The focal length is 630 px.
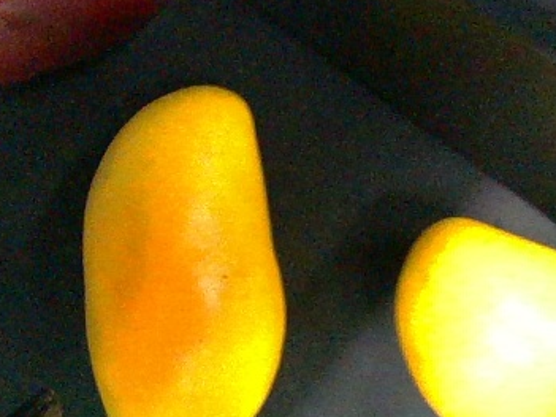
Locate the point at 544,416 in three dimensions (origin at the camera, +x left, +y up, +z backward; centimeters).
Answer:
(-6.9, -5.4, -15.9)

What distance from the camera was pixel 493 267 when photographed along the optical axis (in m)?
0.17

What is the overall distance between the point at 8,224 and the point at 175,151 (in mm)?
90

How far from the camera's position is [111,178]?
0.629ft

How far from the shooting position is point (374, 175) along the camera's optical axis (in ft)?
0.71

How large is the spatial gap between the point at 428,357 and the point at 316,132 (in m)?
0.09

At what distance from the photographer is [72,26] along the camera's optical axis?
0.672 feet

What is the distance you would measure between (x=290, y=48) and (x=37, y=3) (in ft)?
0.28

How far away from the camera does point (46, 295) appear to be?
0.750 feet

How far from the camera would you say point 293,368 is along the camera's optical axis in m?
0.21

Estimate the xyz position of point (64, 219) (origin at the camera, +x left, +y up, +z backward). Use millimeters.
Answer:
(79, -4, -232)

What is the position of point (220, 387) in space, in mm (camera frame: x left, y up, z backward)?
(16, -51, -176)

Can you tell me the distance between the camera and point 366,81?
0.22 m

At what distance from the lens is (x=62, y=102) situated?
0.24 metres

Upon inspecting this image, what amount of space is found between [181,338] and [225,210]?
39 millimetres

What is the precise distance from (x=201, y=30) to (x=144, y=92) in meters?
0.03

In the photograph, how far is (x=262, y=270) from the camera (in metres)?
0.19

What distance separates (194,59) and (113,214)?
73mm
